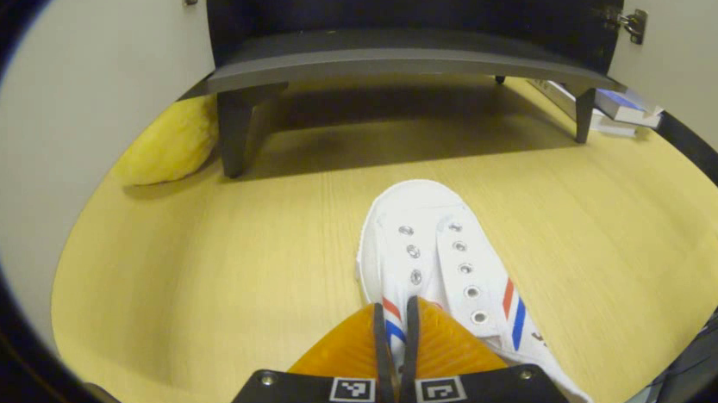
How far away from the viewer does the spot at pixel (x=540, y=181) sit, in centimeters? -> ~24.4 centimeters
Tell me if the spot at pixel (x=234, y=77) is farther away than the spot at pixel (x=350, y=92). (yes/no) -> no
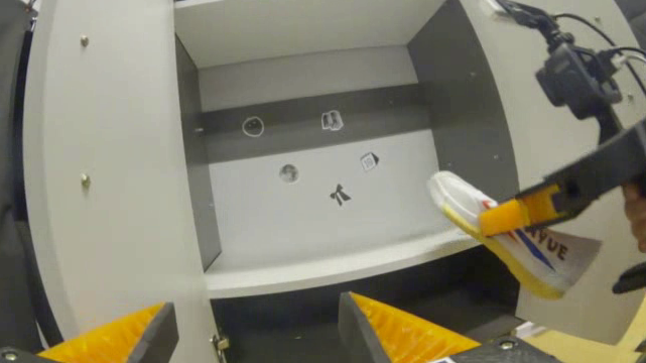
How far away from the viewer does the spot at pixel (x=75, y=69) sit, in centimeters? -> ~13.2 centimeters
Tell me if the spot at pixel (x=477, y=154) is farther away than the spot at pixel (x=511, y=30). (yes/no) -> yes
